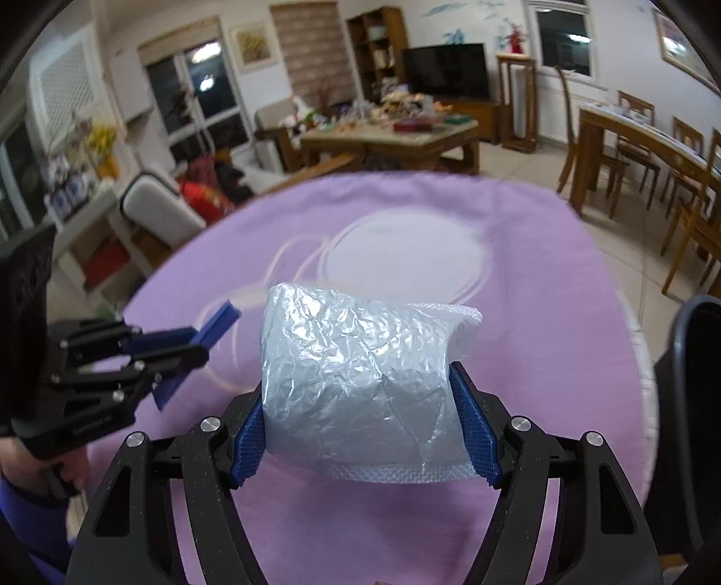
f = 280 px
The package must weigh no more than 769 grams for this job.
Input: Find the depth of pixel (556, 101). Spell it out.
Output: One hundred ninety centimetres.
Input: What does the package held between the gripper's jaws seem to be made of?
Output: It seems to be made of silvery-white plastic bubble wrap.
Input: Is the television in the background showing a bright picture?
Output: No, the television screen is dark.
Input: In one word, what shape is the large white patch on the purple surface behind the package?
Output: Oval
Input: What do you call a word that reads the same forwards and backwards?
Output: A palindrome
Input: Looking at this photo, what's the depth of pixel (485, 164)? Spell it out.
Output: Two hundred fourteen centimetres.
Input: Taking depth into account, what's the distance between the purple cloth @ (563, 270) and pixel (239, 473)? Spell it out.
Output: Twenty-five centimetres.
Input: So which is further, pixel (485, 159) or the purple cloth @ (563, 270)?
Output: Pixel (485, 159).
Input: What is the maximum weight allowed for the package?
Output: 769 grams
